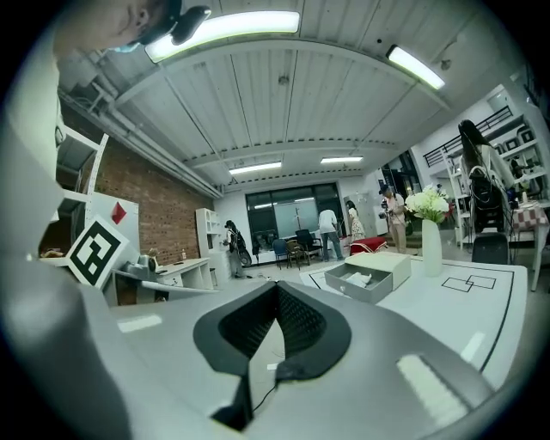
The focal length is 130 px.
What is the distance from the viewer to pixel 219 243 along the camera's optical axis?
12.138 feet

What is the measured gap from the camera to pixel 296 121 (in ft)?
6.312

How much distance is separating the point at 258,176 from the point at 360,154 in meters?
3.141

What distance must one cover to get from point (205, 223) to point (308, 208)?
330.8 centimetres

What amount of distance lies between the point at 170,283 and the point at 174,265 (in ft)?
2.121

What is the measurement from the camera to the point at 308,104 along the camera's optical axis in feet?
5.105

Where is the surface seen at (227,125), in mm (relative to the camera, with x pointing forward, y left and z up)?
(1767, 810, 1513)

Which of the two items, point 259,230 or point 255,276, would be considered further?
point 259,230

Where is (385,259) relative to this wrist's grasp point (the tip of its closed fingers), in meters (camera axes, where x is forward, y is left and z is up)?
(0.291, -0.421, -0.101)

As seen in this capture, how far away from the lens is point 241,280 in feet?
9.209

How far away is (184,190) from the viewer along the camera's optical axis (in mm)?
2649

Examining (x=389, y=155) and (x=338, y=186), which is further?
(x=338, y=186)

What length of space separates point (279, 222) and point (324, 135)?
9.569 ft

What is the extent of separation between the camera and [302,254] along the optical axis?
11.048 feet

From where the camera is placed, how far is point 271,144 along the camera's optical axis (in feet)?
8.013

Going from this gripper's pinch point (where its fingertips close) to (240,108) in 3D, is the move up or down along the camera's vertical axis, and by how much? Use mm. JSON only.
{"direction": "up", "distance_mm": 1636}

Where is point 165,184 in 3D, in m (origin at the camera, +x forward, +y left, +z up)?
(2.004, 2.159, 0.666)

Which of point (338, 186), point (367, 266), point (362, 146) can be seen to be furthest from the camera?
point (338, 186)

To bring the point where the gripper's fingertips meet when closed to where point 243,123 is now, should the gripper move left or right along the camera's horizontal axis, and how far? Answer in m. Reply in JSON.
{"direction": "left", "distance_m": 0.538}

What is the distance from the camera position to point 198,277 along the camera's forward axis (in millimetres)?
1932

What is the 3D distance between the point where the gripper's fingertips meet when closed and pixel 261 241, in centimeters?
426.1

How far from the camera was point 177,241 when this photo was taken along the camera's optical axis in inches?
86.85

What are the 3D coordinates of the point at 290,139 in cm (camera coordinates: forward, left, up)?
(240.2, -28.2, 162.1)

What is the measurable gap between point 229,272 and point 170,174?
8.648 ft

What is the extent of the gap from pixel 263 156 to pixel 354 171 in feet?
11.383

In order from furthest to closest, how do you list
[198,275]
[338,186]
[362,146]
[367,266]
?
[338,186] → [362,146] → [198,275] → [367,266]
